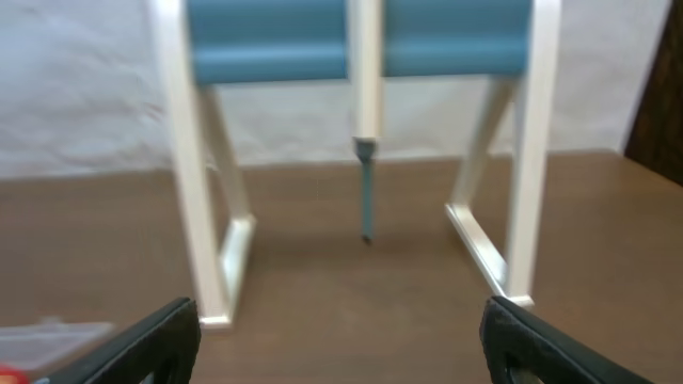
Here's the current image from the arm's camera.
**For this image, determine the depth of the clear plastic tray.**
It's about 31.2 cm away.

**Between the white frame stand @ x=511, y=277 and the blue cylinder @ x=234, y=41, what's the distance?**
About 31.8 cm, straight-line.

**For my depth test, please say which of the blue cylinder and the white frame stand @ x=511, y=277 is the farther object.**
I'd go with the white frame stand.

